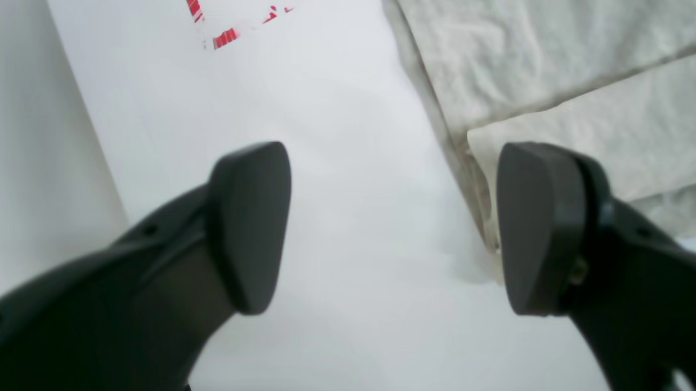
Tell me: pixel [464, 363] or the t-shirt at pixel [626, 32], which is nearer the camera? The t-shirt at pixel [626, 32].
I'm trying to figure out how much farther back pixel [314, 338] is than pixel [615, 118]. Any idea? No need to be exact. 13 cm.
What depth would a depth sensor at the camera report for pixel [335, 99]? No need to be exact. 26 cm.
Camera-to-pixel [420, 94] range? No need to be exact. 23 cm.
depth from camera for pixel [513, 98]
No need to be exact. 21 cm.
